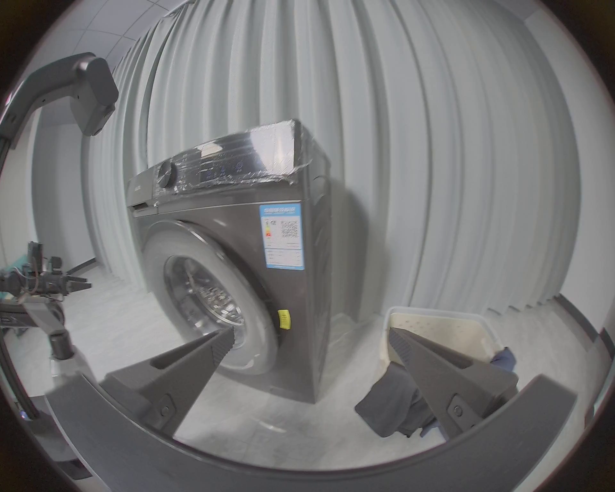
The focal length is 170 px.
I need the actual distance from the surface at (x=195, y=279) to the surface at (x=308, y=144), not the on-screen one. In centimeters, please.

My estimate is 51.5 cm.

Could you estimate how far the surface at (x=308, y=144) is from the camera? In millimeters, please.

It's roughly 229 mm from the lens.

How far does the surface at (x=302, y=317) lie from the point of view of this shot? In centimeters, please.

Close to 31.4 cm.

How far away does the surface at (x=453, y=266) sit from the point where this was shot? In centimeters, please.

Its depth is about 72.9 cm.

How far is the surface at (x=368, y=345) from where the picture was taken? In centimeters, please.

72.9 cm from the camera.

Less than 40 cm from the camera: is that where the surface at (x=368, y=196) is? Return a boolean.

false

